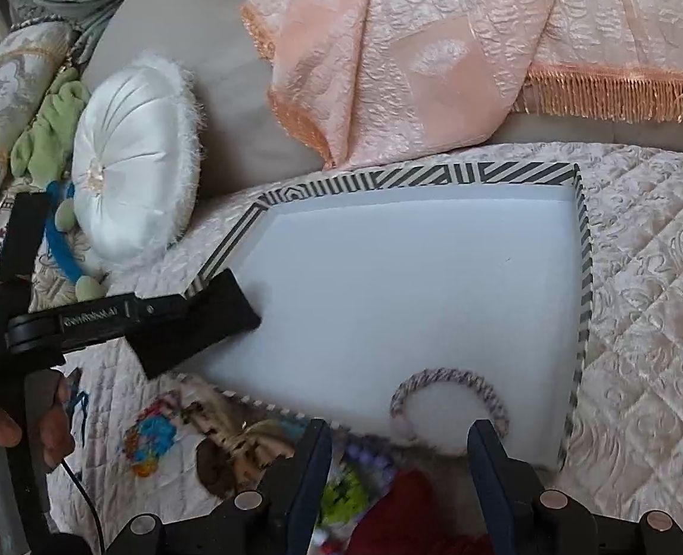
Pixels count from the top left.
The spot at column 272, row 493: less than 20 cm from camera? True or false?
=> True
